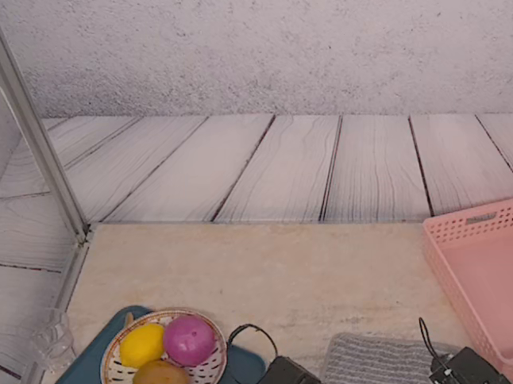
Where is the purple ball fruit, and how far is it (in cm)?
(189, 339), 97.5 cm
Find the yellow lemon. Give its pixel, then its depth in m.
(143, 343), 0.997 m
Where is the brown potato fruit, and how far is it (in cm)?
(163, 381), 94.0 cm
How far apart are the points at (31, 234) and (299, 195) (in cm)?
50.5
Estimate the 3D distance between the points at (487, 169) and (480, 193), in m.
0.060
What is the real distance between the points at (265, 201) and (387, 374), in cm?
45.2
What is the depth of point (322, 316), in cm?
109.2
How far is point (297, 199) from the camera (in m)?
1.227
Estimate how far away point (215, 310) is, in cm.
110.2
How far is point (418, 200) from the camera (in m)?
1.231
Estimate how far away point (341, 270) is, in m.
1.172
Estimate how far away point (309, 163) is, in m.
1.157
